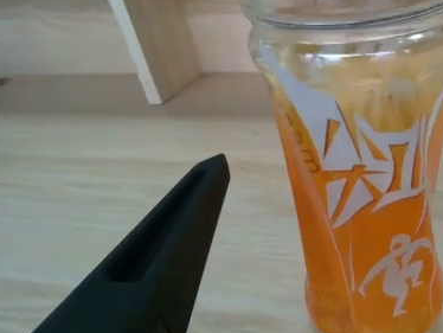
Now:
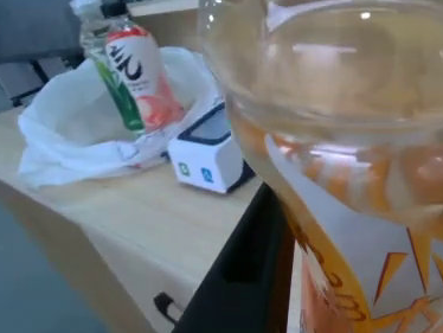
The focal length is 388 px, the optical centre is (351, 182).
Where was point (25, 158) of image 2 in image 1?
out of view
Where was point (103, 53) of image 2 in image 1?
out of view
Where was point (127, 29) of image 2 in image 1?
out of view
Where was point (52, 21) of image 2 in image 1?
out of view
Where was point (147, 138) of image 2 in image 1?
out of view
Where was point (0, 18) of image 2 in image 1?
out of view
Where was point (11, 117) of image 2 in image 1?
out of view
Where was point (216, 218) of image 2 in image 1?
out of view
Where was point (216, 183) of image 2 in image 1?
out of view
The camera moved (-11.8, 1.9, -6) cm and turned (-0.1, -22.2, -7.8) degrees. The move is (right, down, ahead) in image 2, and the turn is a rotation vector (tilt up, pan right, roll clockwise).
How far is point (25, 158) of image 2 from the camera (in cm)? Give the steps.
Match in image 1: out of view, so can't triangulate
Depth by eye ≈ 58.0 cm
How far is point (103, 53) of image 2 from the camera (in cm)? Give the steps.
Match in image 1: out of view, so can't triangulate
Depth by eye ≈ 60.2 cm
